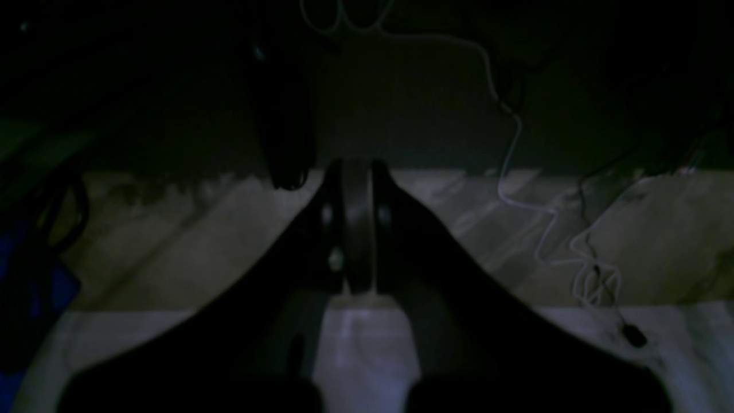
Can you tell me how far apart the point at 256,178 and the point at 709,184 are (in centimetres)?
111.7

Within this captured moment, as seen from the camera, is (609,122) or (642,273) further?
(642,273)

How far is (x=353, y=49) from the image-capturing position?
55.2 cm

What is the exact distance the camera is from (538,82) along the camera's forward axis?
60.1 centimetres

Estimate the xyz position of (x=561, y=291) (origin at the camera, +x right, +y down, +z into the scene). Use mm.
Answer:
(625, 273, 1015)

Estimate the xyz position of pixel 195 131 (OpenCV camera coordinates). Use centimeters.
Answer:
(-35.6, -15.6, 64.8)

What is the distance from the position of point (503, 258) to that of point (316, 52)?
73.1 cm

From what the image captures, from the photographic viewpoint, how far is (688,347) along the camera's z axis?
1.024m

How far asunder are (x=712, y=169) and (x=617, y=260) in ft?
1.071

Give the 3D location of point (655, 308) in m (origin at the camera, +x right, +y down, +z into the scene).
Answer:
(1.019, 0.361, 1.100)

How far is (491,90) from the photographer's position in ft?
1.996

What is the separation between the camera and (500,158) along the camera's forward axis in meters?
0.703

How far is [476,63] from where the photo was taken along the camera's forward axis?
22.63 inches

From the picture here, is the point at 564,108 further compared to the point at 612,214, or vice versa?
the point at 612,214

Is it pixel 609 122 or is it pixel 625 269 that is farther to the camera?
pixel 625 269

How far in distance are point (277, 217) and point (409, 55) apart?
48.4cm

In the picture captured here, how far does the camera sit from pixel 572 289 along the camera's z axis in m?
1.014

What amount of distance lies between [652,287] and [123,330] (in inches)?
69.06

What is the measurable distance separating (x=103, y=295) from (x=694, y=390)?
1.835m

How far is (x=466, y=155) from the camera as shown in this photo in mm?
694

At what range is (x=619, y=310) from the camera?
108.7cm
